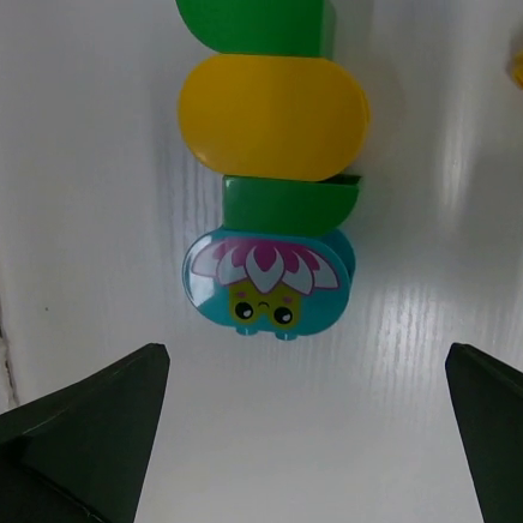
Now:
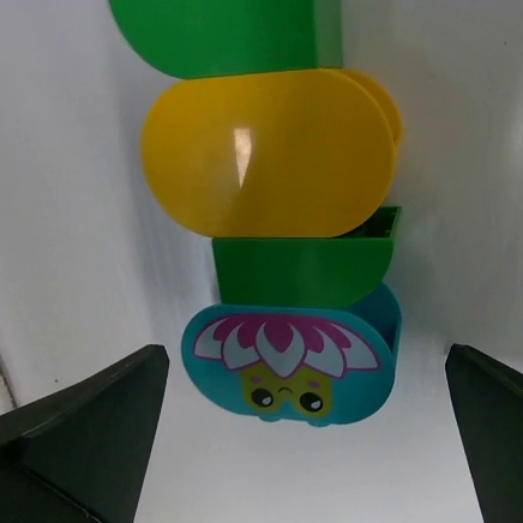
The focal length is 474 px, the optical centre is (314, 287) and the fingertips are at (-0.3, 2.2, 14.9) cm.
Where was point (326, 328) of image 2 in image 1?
[302, 253]
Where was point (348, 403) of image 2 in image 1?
[312, 317]
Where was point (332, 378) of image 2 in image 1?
[302, 295]
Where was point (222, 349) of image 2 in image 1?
[217, 267]
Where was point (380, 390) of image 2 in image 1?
[338, 306]
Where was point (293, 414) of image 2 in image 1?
[266, 326]
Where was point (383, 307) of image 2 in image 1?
[344, 250]
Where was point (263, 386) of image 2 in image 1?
[246, 301]
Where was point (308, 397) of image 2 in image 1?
[281, 311]
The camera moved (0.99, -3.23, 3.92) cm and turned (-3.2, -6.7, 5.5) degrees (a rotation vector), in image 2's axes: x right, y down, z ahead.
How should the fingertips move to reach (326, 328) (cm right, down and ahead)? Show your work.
Match in image 1: (302, 253)
Lens distortion: small
Corrected for the turn = (302, 253) rotated by (3.2, 6.7, -5.5) degrees = (353, 225)
Shift in y = 225 - 328 = -103 px
Pixels from centre = 225 - 287 = -62 px
Depth = (focal length * move down - pixels from centre * move ahead) / shift = (474 * (-3.23) - (-62) * 3.92) / (-103) = (-1531.02 - (-243.04)) / (-103) = -1287.98 / (-103) = 12.5 cm
Right of the camera = (x - centre x) * depth / focal length = (326 - 314) * 12.5 / 474 = 0.3 cm
Down from the camera = (y - centre y) * depth / focal length = (328 - 287) * 12.5 / 474 = 1.1 cm
From the fingertips = (right, down, depth) - fingertips = (0.3, 1.1, 12.5) - (-0.3, 2.2, 14.9) = (0.6, -1.1, -2.4) cm
If I closed now, would that point be between the fingertips? no
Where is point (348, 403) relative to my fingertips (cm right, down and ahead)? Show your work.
Match in image 1: (312, 317)
Lens distortion: small
Corrected for the turn = (312, 317) rotated by (3.2, 6.7, -5.5) degrees = (369, 288)
Shift in y = 288 - 403 = -115 px
Pixels from centre = 288 - 287 = 1 px
Depth = (focal length * move down - pixels from centre * move ahead) / shift = (474 * (-3.23) - 1 * 3.92) / (-115) = (-1531.02 - 3.92) / (-115) = -1534.94 / (-115) = 13.3 cm
Right of the camera = (x - centre x) * depth / focal length = (348 - 314) * 13.3 / 474 = 1.0 cm
Down from the camera = (y - centre y) * depth / focal length = (403 - 287) * 13.3 / 474 = 3.3 cm
From the fingertips = (right, down, depth) - fingertips = (1.0, 3.3, 13.3) - (-0.3, 2.2, 14.9) = (1.3, 1.1, -1.6) cm
If I closed now, would that point be between the fingertips? yes
